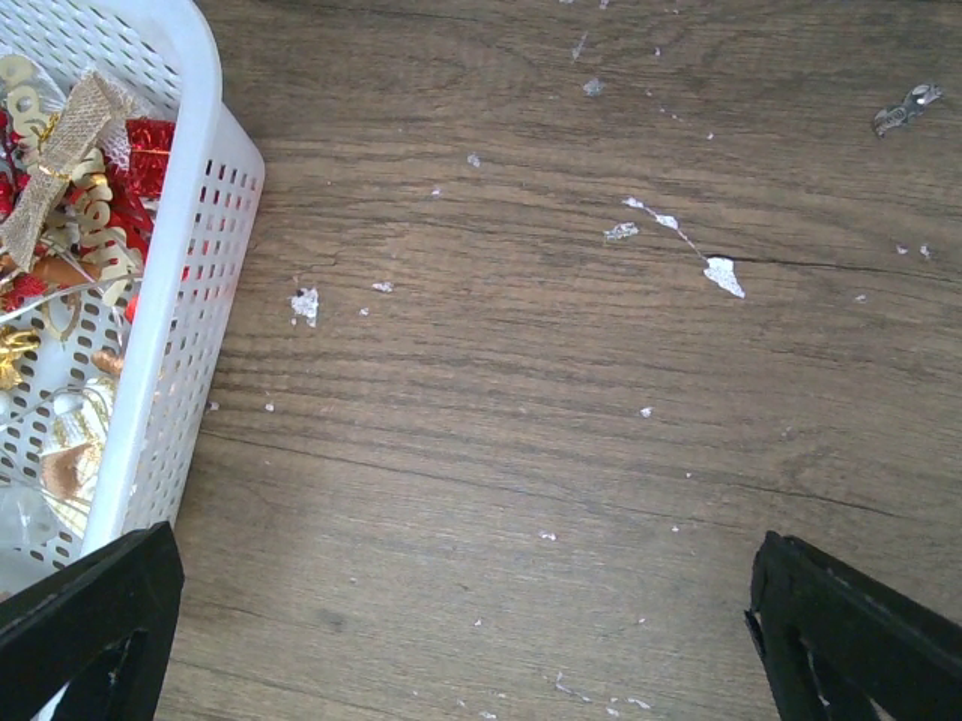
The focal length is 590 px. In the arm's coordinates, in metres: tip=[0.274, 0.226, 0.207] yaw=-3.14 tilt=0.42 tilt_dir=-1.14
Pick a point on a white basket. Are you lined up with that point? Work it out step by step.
White basket: pixel (155, 45)
Where the gripper would land: (559, 409)
Gap right in the picture ≈ -0.142 m
Gap up in the picture ≈ 0.142 m
Picture right, in the arm's axes = (cos(yaw), sin(yaw)) = (cos(-3.14), sin(-3.14)) = (-1.000, -0.002)
Picture up, in the arm's axes = (-sin(yaw), cos(yaw)) = (0.002, -1.000)
Move = gap right * picture right + gap up * picture up = -0.142 * (-1.000, -0.002) + 0.142 * (0.002, -1.000) = (0.142, -0.142) m
Target = tip + move = (0.274, 0.226) + (0.142, -0.142) = (0.416, 0.084) m
Length of the move = sqrt(0.142^2 + (-0.142)^2) = 0.201 m
Lined up (within 0.02 m)? 0.201 >= 0.02, so no
